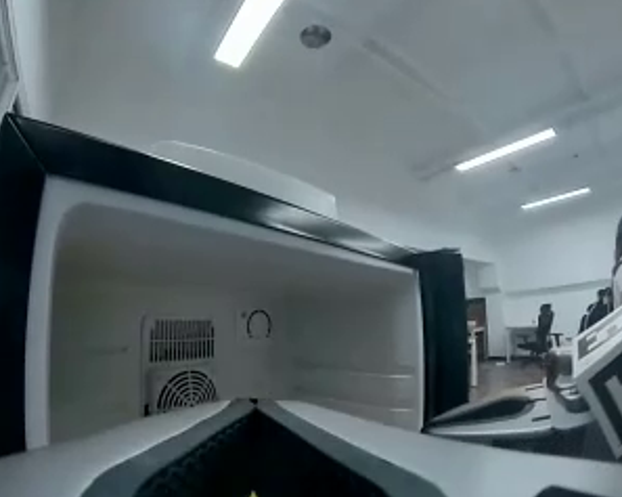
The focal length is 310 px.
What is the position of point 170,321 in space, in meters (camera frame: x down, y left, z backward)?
(0.086, 0.160, -0.336)

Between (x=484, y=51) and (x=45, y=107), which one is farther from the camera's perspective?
(x=484, y=51)

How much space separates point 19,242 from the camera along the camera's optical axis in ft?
0.268

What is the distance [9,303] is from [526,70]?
3918 millimetres

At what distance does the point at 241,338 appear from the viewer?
1.360 ft

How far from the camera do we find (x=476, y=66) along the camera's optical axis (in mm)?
2736

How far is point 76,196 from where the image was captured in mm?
101

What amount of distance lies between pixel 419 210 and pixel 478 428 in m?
4.894

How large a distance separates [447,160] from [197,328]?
4558 millimetres

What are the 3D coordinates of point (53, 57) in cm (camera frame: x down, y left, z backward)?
(-141.4, 179.9, -160.0)

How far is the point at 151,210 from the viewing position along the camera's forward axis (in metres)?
0.128

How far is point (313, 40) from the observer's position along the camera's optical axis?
1.790 m

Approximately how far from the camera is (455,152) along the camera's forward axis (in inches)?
162.14

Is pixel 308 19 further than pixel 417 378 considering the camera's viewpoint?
Yes

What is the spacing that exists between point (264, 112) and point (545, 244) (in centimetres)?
504.5

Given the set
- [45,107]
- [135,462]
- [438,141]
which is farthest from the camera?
[438,141]

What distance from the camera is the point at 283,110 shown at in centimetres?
323.6

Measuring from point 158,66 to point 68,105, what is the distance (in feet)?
2.878

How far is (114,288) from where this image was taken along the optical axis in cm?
28.6

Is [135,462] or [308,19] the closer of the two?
[135,462]

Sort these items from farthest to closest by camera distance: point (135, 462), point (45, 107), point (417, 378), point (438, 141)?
point (438, 141) > point (45, 107) > point (417, 378) > point (135, 462)

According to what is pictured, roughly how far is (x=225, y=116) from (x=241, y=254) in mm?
3272

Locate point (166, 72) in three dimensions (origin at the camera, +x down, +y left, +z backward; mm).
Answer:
(-1631, 1267, -2458)
